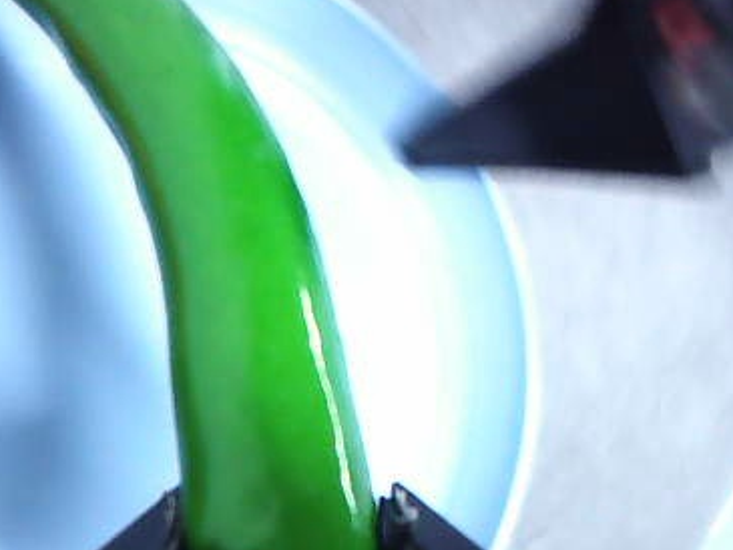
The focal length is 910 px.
Operator: How far is it from the pepper seen at (262,448) over to the point at (199,1)?
Robot: approximately 18.3 cm
Operator: depth from camera for the pepper seen at (262,448)
Robot: approximately 10.5 cm
Operator: Tell me the distance from the camera to the point at (384,57).
Robot: approximately 28.0 cm
Operator: Compute the depth of the point at (623,420) in camera coordinates.
Robot: approximately 39.0 cm
Operator: What's the depth of the point at (617,290) in this frame?
Robot: approximately 41.9 cm
Operator: which one closer to camera, the point at (233,504) or the point at (133,239)?
Robot: the point at (233,504)
Operator: how far away is the point at (384,57) from the point at (623,420)
Robot: approximately 19.6 cm
